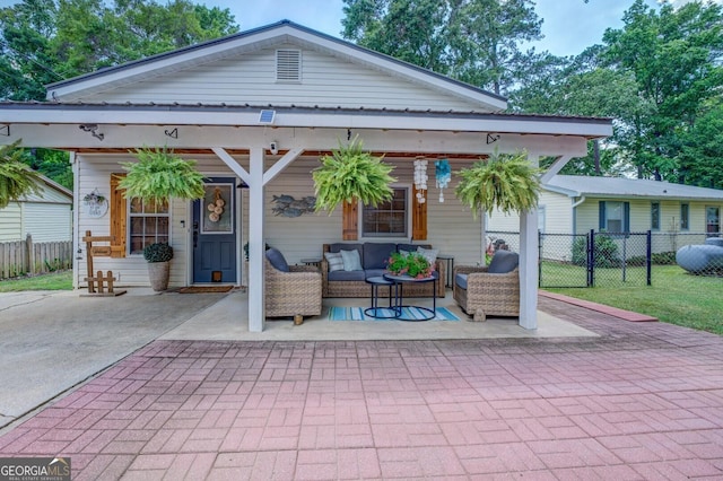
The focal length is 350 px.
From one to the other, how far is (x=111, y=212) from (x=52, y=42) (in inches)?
605

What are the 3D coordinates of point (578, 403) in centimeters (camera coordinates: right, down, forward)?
(164, 123, 267)

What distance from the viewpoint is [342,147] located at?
396cm

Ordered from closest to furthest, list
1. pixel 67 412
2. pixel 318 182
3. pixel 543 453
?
1. pixel 543 453
2. pixel 67 412
3. pixel 318 182

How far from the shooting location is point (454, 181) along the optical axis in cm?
707

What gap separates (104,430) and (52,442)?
254 mm

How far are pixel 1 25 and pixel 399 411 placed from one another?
75.7 feet

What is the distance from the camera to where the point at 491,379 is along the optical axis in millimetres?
3088

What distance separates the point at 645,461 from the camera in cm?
201

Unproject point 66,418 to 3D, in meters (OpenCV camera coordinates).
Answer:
(-2.01, 1.21, 2.40)

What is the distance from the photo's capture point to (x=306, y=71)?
7008 mm

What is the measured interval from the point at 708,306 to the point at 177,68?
33.9ft

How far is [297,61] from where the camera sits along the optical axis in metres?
7.00

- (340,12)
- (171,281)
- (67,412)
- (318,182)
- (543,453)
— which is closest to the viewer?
(543,453)

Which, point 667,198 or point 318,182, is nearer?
point 318,182

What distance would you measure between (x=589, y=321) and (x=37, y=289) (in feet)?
32.4

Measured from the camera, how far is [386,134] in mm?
4312

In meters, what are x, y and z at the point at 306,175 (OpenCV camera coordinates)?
(-1.07, -1.26, 6.88)

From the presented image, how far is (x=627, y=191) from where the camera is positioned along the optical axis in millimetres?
12430

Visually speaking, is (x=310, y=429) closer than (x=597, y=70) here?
Yes

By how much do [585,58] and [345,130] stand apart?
2215 centimetres

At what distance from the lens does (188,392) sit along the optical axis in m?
2.80

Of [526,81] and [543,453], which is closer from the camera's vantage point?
[543,453]
